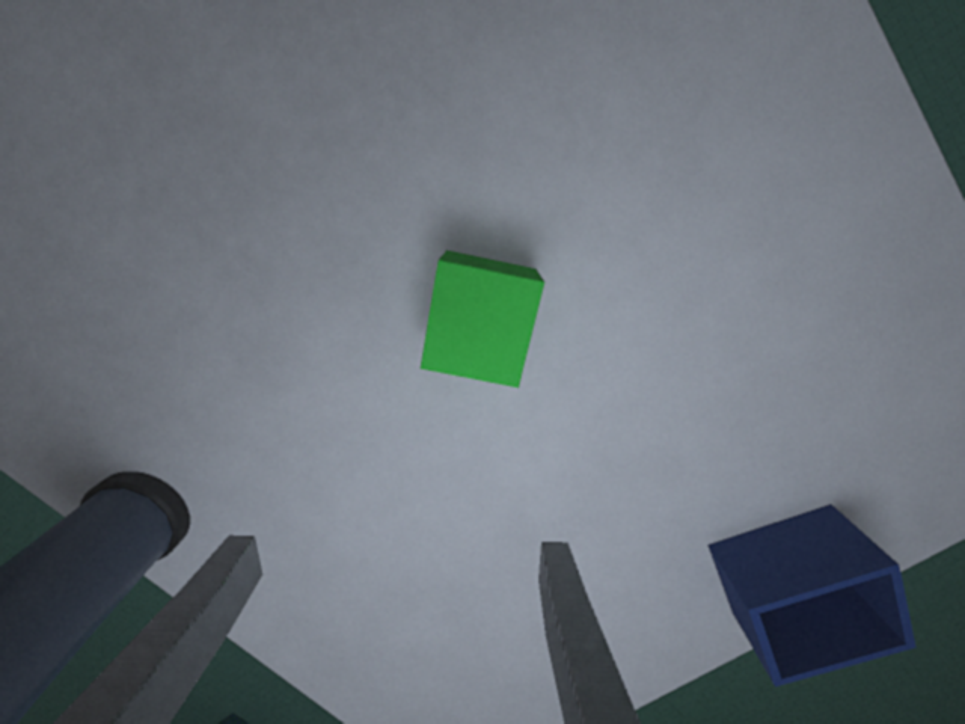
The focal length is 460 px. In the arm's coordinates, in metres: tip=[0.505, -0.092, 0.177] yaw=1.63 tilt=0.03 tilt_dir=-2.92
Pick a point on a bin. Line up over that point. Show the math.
Bin: at (807, 570)
Going straight down, the gripper lands at: (450, 354)
Offset right in the image ≈ 0.291 m
Offset up in the image ≈ -0.182 m
Image right, in the arm's axes = (cos(yaw), sin(yaw)) = (cos(1.63), sin(1.63)) = (-0.059, 0.998)
Image up, in the arm's axes = (-sin(yaw), cos(yaw)) = (-0.998, -0.059)
Move = offset right · image right + offset up · image up = 0.291 · (-0.059, 0.998) + (-0.182) · (-0.998, -0.059) = (0.164, 0.301) m
New position = tip + move = (0.505, -0.092) + (0.164, 0.301) = (0.669, 0.209) m
Length of the move = √(0.164² + 0.301²) = 0.343 m
Already lined up (within 0.02 m)? 0.343 ≥ 0.02, so no
